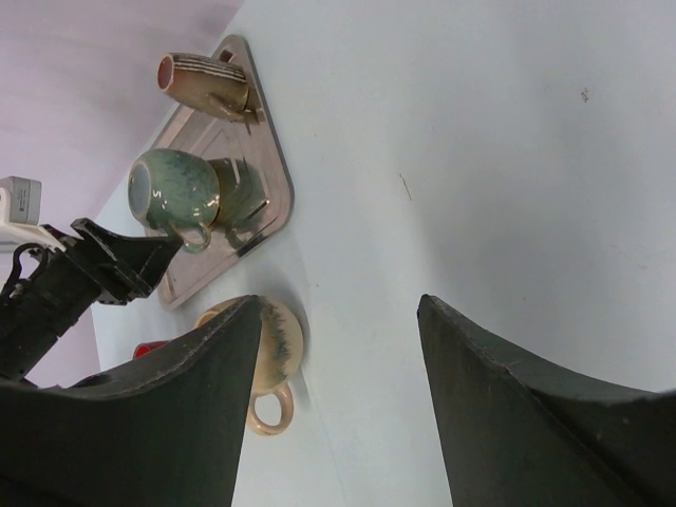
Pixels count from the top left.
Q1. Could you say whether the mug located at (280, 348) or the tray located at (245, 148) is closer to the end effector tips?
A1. The mug

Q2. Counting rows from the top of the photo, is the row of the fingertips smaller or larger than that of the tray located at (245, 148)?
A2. Larger

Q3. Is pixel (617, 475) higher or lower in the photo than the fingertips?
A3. Lower

